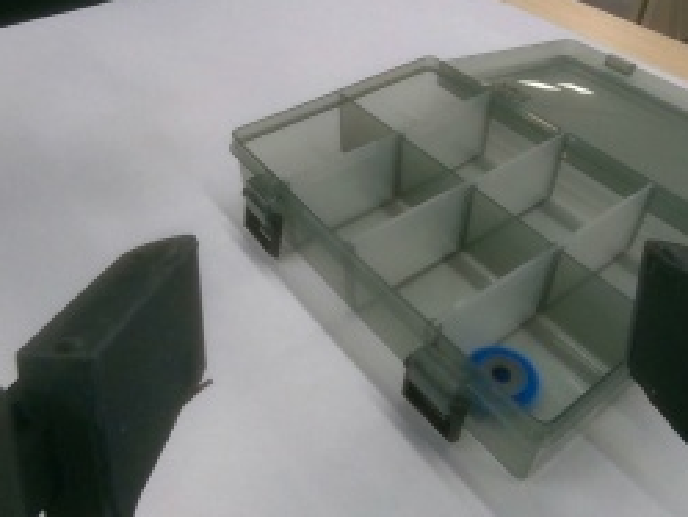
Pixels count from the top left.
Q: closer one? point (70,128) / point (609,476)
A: point (609,476)
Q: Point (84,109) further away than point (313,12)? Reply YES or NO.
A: NO
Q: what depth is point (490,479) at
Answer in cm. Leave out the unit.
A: 21.1
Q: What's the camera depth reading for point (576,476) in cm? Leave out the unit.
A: 21.1
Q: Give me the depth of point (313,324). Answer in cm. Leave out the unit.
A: 26.0
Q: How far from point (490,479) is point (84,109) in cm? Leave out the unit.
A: 32.8
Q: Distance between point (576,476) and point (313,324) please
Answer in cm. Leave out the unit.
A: 11.6
